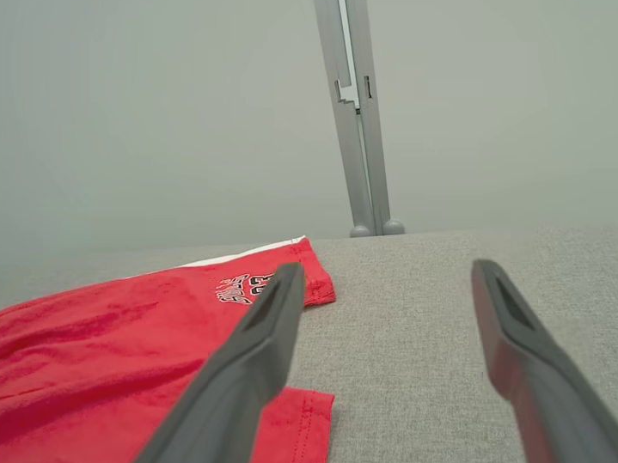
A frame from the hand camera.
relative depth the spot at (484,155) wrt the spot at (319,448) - 41.5 cm
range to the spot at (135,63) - 68.0 cm
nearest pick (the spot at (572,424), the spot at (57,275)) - the spot at (572,424)
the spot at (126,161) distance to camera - 75.9 cm
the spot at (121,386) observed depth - 28.7 cm
